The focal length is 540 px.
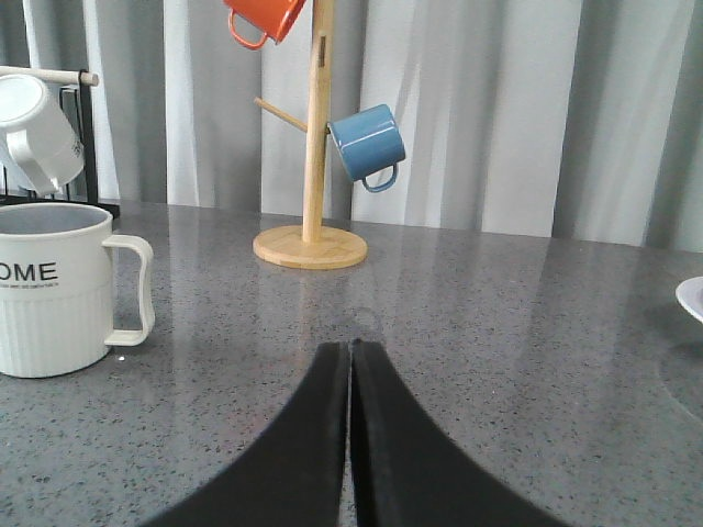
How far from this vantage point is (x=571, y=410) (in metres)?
0.355

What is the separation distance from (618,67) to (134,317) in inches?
24.65

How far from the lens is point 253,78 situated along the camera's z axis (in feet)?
2.579

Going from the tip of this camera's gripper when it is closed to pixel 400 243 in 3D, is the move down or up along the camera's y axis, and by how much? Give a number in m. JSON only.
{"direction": "up", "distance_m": 0.043}

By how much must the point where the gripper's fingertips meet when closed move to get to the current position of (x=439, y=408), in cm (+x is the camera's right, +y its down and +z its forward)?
(5.3, 6.9, 22.9)

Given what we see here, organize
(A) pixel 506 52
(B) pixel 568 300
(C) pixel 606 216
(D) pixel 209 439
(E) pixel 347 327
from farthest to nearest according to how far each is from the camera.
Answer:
(C) pixel 606 216 > (A) pixel 506 52 > (B) pixel 568 300 > (E) pixel 347 327 > (D) pixel 209 439

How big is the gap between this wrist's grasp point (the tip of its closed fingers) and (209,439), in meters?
0.218

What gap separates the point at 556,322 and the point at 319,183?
0.286m

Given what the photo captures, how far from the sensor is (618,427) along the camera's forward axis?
0.341 m

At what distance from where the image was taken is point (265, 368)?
37.7 centimetres

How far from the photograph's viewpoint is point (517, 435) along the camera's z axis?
327 millimetres

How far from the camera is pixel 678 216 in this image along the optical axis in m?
0.759

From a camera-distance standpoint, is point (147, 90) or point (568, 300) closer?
point (568, 300)

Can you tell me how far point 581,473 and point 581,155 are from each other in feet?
1.735

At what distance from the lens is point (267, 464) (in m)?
0.070

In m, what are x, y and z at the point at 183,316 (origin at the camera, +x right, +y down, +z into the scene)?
(-0.141, 0.053, 0.444)

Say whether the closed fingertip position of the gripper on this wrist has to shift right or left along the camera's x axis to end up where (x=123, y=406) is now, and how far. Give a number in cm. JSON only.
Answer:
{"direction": "left", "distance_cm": 14.1}

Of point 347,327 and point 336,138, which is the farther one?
point 336,138

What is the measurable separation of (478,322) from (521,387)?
10.1cm

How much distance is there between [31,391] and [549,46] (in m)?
0.648

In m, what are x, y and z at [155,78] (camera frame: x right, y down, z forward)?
(-0.286, -0.248, 0.774)

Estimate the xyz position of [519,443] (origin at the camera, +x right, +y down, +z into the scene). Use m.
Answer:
(0.097, 0.113, 0.320)

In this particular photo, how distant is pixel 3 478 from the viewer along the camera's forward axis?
269mm

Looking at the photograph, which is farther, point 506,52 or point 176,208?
point 176,208

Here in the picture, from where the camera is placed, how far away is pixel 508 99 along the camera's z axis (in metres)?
0.700

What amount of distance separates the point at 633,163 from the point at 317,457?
74.9cm

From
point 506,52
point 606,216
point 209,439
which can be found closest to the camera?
point 209,439
